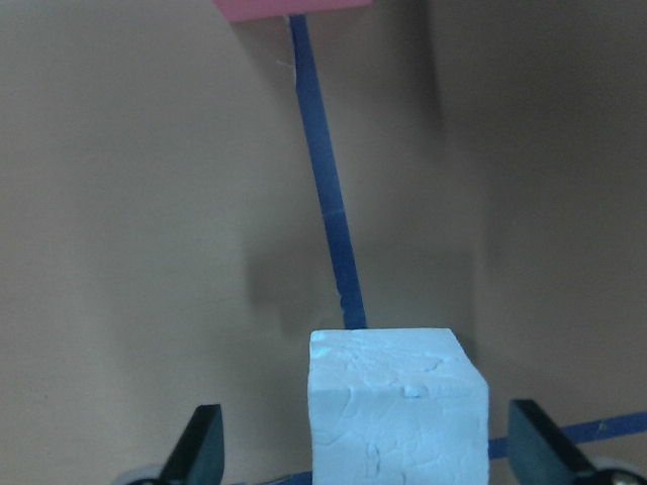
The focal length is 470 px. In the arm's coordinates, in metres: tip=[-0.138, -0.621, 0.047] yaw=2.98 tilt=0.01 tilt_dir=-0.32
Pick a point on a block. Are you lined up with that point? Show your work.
Block: at (394, 403)
Going straight down, the gripper lands at: (362, 412)
Error right in the image: about 0.010 m
Error up in the image: about 0.008 m
Image right, in the arm's axes = (cos(yaw), sin(yaw)) = (cos(2.98), sin(2.98)) = (-0.987, 0.161)
Image up, in the arm's axes = (-sin(yaw), cos(yaw)) = (-0.161, -0.987)
Move = error right * image right + error up * image up = 0.010 * (-0.987, 0.161) + 0.008 * (-0.161, -0.987) = (-0.011, -0.006) m
Target = tip + move = (-0.138, -0.621) + (-0.011, -0.006) = (-0.149, -0.627) m
Length of the move = sqrt((-0.011)^2 + (-0.006)^2) = 0.013 m
Lined up (within 0.02 m)? 0.013 < 0.02, so yes
